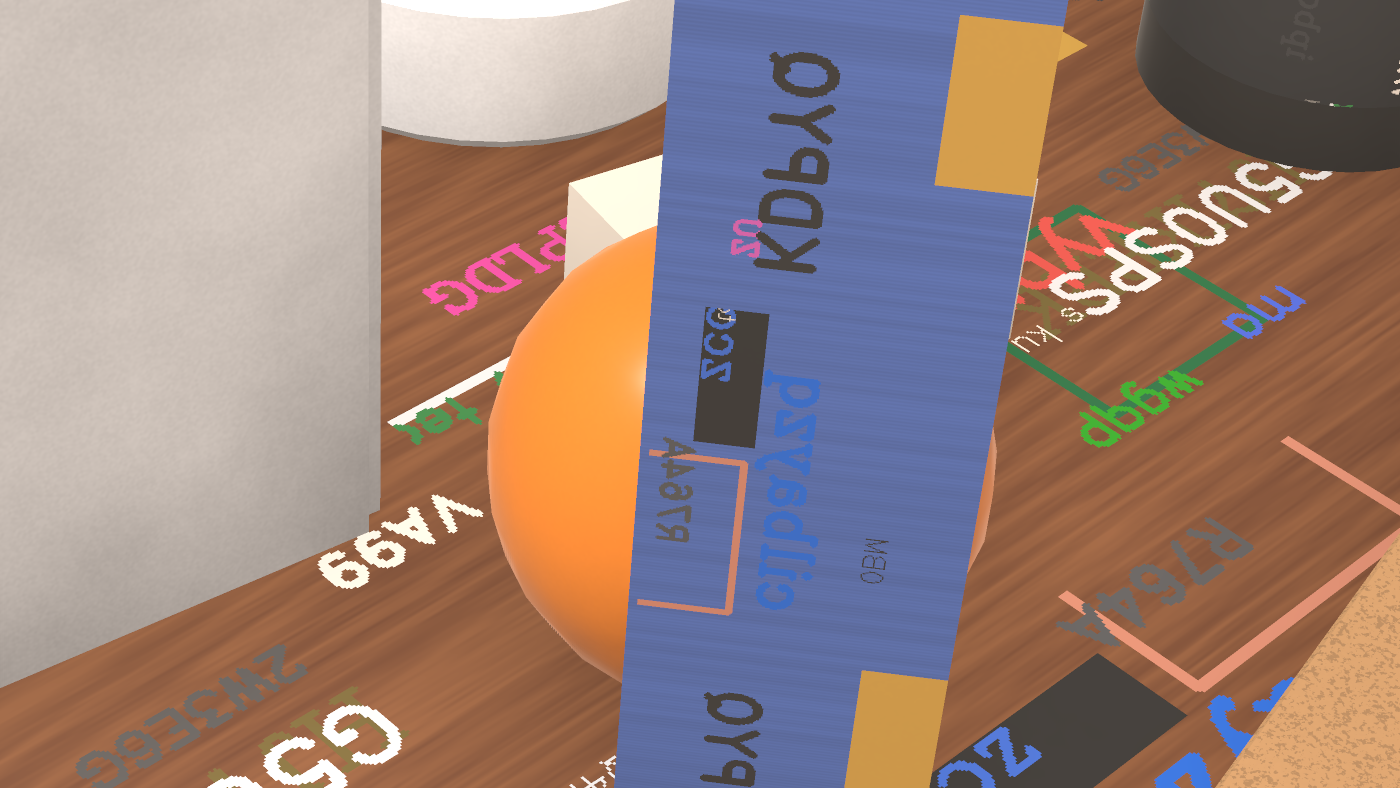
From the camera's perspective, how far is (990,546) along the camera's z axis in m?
0.47

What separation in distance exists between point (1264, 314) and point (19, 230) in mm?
238

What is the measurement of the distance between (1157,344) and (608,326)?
14.5 cm

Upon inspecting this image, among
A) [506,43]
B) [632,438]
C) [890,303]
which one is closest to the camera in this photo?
[890,303]

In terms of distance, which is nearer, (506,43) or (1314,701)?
(1314,701)

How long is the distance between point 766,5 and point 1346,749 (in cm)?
17.4

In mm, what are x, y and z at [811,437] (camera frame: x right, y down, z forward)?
(12, 5, 321)

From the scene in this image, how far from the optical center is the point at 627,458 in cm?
40.0

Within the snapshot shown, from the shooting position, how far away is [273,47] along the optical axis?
15.67 inches

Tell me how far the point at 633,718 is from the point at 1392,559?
0.478 feet

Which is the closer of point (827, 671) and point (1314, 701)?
point (827, 671)

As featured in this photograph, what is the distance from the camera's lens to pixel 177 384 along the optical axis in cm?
42.2

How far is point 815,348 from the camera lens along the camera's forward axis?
1.028ft

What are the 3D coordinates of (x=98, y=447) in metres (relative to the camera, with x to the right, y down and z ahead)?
(-0.086, 0.008, 0.419)

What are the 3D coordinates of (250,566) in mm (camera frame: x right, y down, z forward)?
(-70, 27, 454)

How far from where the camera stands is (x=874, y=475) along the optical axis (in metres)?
0.32

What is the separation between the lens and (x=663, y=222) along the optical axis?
305 millimetres

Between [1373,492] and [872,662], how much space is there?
6.98 inches

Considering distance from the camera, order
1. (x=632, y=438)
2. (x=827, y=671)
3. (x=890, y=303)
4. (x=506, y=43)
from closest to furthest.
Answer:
(x=890, y=303)
(x=827, y=671)
(x=632, y=438)
(x=506, y=43)

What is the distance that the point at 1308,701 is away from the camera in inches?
16.44

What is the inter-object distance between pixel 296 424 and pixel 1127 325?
0.16 m

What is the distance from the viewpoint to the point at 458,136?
1.788ft
